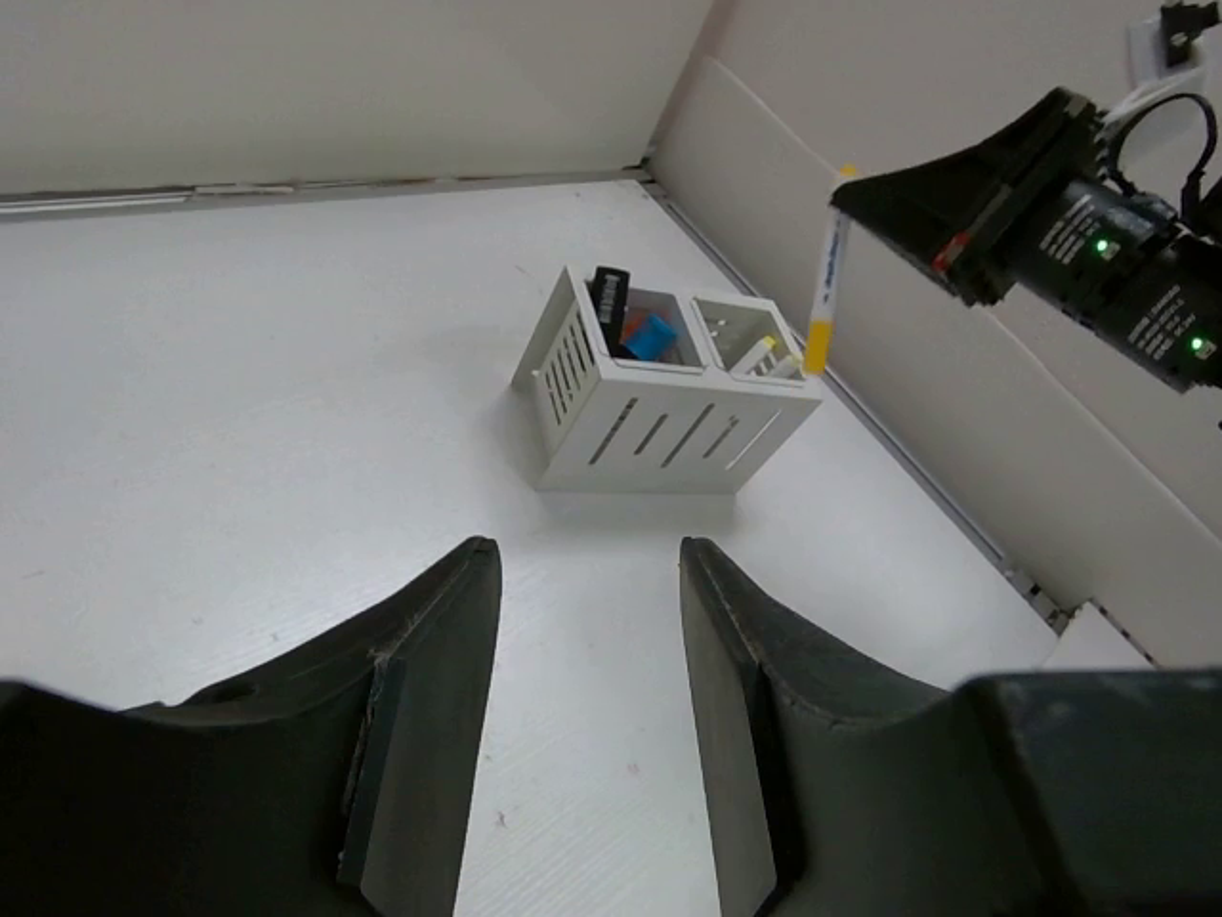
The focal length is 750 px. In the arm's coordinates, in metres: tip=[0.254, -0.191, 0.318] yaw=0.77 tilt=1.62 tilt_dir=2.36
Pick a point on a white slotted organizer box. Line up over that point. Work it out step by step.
White slotted organizer box: pixel (684, 425)
Spot straight below the gripper: (355, 894)
Offset right in the image ≈ 0.152 m
Offset up in the image ≈ 0.299 m
Image right, in the arm's axes = (cos(yaw), sin(yaw)) = (cos(0.77), sin(0.77)) = (0.718, 0.696)
Image up, in the arm's axes = (-sin(yaw), cos(yaw)) = (-0.696, 0.718)
Move = offset right · image right + offset up · image up = 0.152 · (0.718, 0.696) + 0.299 · (-0.696, 0.718) = (-0.099, 0.320) m
Goal = tip + move = (0.254, -0.191) + (-0.099, 0.320) = (0.155, 0.129) m
Distance to move = √((-0.099)² + 0.320²) = 0.335 m
Lined up already (within 0.02 m)? 0.335 ≥ 0.02, so no
